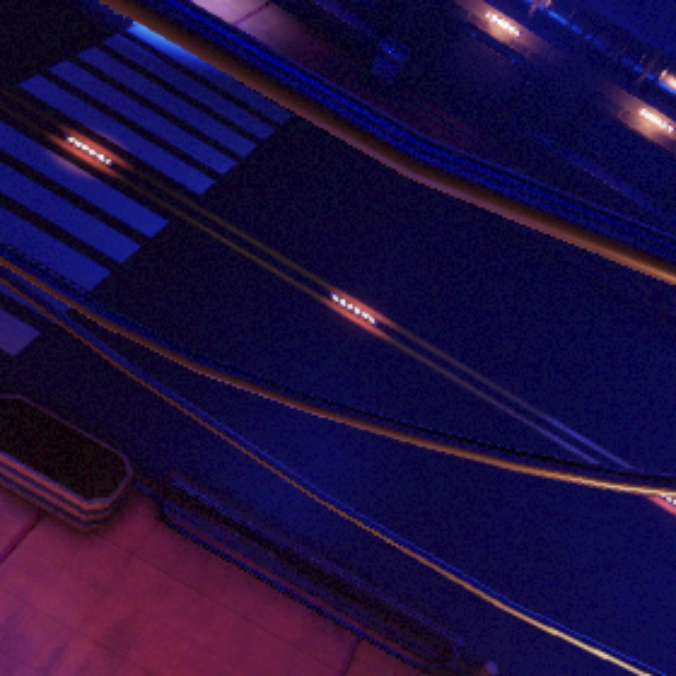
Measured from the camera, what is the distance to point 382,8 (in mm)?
24594

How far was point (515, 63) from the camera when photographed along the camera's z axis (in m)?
24.0

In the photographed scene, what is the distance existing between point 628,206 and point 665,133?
92.3 inches

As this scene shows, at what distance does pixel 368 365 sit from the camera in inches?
632

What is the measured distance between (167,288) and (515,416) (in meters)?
7.70

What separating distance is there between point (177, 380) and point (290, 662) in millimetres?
5554

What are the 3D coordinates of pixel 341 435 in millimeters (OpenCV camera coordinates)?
(96, 1910, 14456)

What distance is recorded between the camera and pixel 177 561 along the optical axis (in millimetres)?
11288

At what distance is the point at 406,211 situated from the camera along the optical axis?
20.6 meters

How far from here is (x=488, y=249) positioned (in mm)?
20771

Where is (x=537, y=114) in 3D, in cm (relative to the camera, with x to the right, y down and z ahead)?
(600, -642, 2427)

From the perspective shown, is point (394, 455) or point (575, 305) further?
point (575, 305)

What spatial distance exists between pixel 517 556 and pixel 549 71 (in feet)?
48.8

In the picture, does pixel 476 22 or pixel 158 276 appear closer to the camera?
pixel 158 276

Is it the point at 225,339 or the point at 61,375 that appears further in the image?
the point at 225,339

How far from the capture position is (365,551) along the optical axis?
1280cm

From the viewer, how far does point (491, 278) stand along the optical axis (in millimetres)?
19889

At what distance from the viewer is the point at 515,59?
2375 cm

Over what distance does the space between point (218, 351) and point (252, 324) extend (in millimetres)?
1114

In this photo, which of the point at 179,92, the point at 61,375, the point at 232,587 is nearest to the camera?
the point at 232,587

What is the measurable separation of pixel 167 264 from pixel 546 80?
1354 centimetres

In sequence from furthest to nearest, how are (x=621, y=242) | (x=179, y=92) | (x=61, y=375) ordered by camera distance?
(x=179, y=92)
(x=61, y=375)
(x=621, y=242)

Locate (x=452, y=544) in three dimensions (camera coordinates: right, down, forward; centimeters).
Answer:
(211, 379, 1357)
